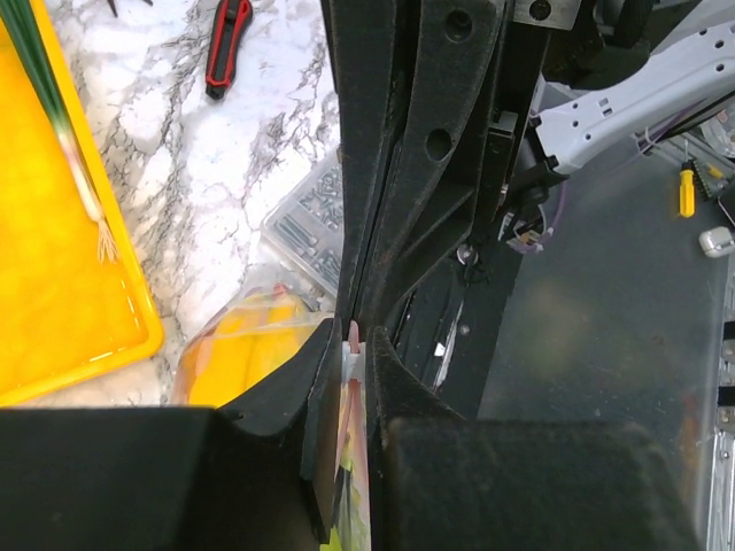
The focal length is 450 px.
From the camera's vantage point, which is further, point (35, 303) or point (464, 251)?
point (464, 251)

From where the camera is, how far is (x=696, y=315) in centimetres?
69.7

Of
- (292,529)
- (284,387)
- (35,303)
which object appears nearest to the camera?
(292,529)

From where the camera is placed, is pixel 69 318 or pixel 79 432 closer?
pixel 79 432

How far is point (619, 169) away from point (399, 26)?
2.350 ft

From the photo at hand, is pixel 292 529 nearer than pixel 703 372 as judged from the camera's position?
Yes

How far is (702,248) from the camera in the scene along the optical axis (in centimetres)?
73.7

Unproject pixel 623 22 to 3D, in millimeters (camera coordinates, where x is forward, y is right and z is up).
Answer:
(215, 122, 125)

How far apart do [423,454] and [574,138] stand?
0.47 m

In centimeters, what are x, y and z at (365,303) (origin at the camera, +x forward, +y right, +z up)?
(15.6, -0.2, -0.8)

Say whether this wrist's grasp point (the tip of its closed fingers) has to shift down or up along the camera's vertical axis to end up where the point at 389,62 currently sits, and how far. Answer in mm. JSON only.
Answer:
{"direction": "up", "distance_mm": 84}

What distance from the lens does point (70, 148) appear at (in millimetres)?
424

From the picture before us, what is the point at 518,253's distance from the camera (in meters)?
0.61

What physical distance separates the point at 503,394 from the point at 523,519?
55.7 centimetres

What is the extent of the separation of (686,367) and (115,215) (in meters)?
0.77

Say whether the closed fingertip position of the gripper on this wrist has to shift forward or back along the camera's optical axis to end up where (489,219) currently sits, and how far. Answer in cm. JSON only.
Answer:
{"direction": "forward", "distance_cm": 4.9}

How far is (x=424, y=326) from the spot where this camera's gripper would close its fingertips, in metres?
0.40

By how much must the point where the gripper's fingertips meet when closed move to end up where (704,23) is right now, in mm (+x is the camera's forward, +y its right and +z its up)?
(115, 204, 171)

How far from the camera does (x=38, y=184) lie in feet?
1.43

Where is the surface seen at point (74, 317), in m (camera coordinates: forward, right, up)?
(0.419, -0.279, -0.034)

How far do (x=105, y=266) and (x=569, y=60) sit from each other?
42.9cm

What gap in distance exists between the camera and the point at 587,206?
2.215 ft

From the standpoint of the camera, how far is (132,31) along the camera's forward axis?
0.51 m

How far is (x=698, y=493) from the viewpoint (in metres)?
0.61

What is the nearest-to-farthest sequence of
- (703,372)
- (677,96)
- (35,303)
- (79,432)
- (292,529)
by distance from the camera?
1. (79,432)
2. (292,529)
3. (677,96)
4. (35,303)
5. (703,372)

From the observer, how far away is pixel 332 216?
1.739 feet
